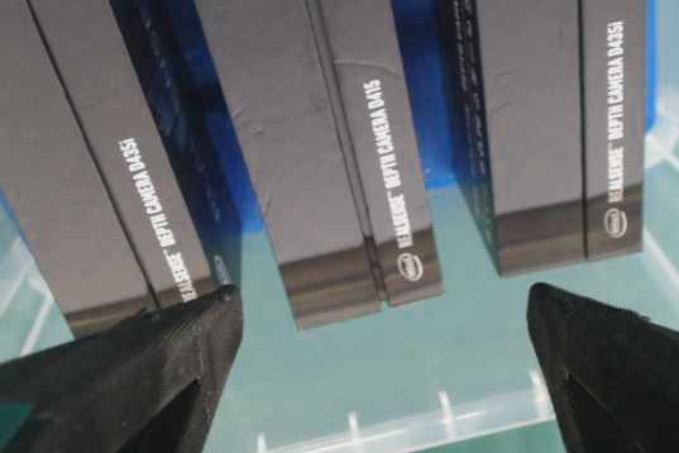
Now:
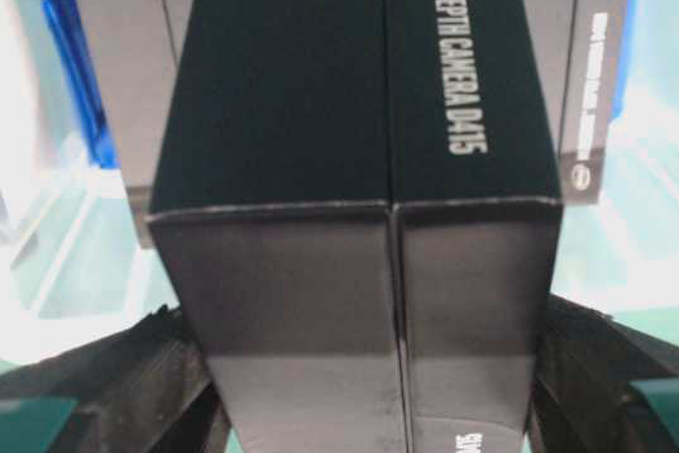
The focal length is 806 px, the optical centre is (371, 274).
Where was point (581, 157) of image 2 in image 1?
[613, 199]
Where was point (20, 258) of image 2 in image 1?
out of view
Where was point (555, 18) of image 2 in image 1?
[558, 37]
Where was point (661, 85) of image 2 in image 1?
out of view
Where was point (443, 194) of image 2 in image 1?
out of view
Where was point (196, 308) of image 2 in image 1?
moved
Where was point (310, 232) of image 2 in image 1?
out of view
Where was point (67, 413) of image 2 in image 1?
on the gripper
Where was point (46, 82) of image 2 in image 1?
out of view
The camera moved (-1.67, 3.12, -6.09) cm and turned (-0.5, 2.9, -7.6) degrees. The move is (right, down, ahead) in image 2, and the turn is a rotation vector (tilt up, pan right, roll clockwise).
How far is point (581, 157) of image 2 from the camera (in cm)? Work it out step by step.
Same point in image 1: (613, 199)
Lens distortion: small
Without the rotation = (613, 199) rotated by (0.5, -2.9, 7.6) degrees = (578, 223)
Parallax in y = 223 − 157 = 66 px
Pixels from centre = 223 − 274 = -51 px
Depth = (focal length × move down − pixels from centre × move ahead) ÷ parallax = (806 × 3.12 − (-51) × (-6.09)) ÷ 66 = (2514.72 − 310.59) ÷ 66 = 2204.13 ÷ 66 = 33.4 cm
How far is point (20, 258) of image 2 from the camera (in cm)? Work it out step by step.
Same point in image 1: out of view, so can't triangulate
Estimated depth ≈ 31.4 cm
